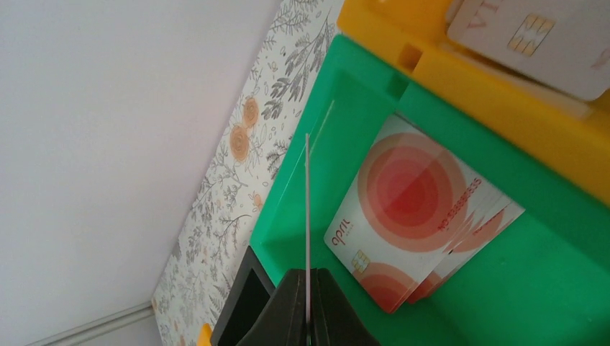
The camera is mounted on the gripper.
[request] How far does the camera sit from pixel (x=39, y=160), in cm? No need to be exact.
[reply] It's 27 centimeters away.
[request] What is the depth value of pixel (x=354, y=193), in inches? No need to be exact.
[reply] It's roughly 6 inches from the lens.
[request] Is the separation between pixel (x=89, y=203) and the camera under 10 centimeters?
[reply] no
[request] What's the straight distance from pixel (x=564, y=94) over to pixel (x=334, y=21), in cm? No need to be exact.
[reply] Approximately 15 centimeters.
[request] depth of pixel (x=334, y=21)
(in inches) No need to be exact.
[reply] It's roughly 8 inches from the lens.
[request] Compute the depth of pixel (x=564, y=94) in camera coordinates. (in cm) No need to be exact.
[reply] Pixel (x=564, y=94) sits about 10 centimeters away.
